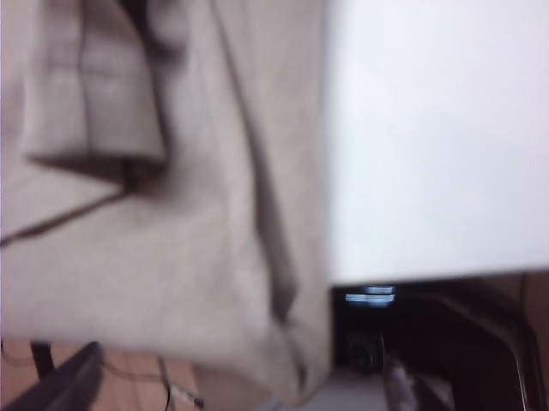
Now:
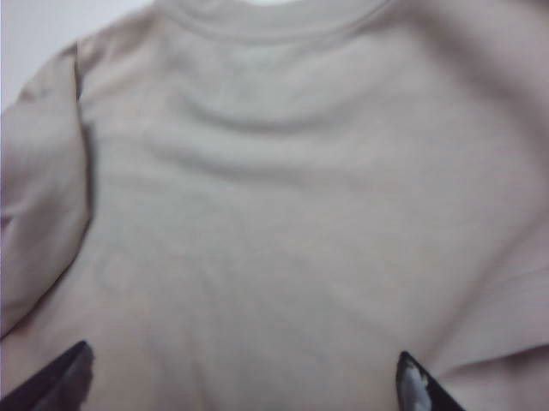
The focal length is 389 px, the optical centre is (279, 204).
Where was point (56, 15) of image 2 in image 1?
out of view
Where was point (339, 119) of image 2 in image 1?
out of view
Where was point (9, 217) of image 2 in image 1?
out of view
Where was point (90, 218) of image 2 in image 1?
out of view
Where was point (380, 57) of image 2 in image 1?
out of view
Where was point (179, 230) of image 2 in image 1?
out of view
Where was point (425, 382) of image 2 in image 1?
on the gripper
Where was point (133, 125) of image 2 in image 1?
out of view
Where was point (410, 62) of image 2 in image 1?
out of view
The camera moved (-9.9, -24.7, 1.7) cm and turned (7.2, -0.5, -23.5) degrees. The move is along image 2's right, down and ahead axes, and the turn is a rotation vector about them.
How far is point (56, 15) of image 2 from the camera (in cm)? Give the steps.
Match in image 1: out of view, so can't triangulate
Depth by eye ~ 40.2 cm
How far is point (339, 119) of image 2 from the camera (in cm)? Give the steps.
Match in image 1: out of view, so can't triangulate
Depth by eye ~ 20.0 cm
